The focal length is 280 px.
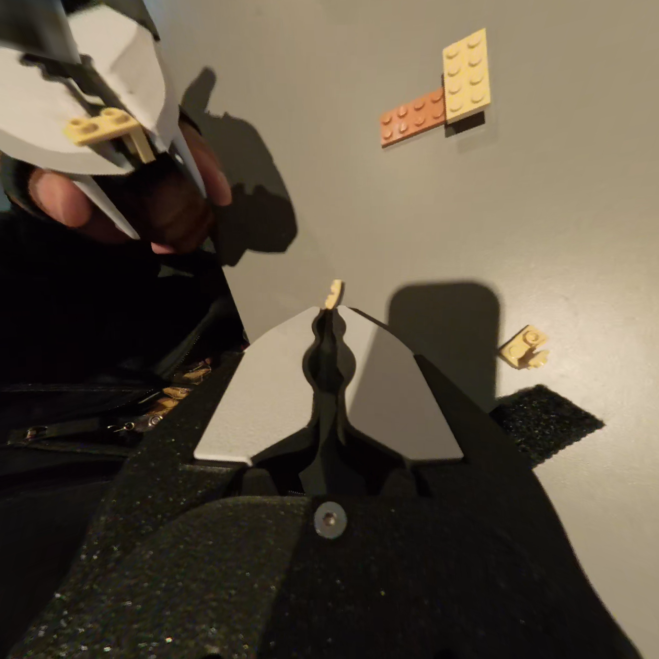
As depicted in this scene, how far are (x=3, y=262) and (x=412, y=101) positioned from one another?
0.29 meters

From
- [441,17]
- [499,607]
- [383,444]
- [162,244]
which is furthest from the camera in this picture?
[162,244]

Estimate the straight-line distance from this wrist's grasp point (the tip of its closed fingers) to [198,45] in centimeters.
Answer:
26.6

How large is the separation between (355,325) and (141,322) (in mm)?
205

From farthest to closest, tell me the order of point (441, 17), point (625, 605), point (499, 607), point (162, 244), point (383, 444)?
1. point (162, 244)
2. point (441, 17)
3. point (625, 605)
4. point (383, 444)
5. point (499, 607)

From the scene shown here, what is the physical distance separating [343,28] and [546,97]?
0.12 meters

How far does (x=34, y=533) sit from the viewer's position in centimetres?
14.8

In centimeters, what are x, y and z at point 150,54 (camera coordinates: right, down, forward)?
(-5.8, -8.9, 9.0)

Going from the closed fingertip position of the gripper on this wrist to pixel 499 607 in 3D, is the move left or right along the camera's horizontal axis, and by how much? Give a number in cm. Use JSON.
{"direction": "right", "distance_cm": 2.5}

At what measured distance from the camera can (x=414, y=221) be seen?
0.14 m

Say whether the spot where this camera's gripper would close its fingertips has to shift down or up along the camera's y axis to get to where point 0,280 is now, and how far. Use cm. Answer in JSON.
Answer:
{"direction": "up", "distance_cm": 2.4}

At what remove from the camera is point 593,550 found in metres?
0.10

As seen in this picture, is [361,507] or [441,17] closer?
[361,507]

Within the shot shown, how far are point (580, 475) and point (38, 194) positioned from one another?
0.769ft

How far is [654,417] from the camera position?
9.3 cm

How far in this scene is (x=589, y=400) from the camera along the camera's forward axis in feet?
0.33

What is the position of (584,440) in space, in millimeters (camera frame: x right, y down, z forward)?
(93, 40, 101)

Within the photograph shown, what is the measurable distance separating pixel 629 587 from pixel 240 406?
0.14 m

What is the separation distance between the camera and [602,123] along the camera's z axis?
10.3cm

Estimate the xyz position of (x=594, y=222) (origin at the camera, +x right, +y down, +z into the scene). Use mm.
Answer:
(98, -40, 102)

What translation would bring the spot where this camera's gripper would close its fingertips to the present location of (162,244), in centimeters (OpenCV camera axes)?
(-10.7, -4.5, 3.4)

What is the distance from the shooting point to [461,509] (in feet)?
0.18

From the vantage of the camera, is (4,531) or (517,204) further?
(4,531)

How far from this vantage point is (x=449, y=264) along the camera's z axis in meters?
0.13

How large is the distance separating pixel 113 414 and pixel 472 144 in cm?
26.7

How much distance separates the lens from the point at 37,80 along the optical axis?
79 millimetres

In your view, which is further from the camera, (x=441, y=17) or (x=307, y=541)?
(x=441, y=17)
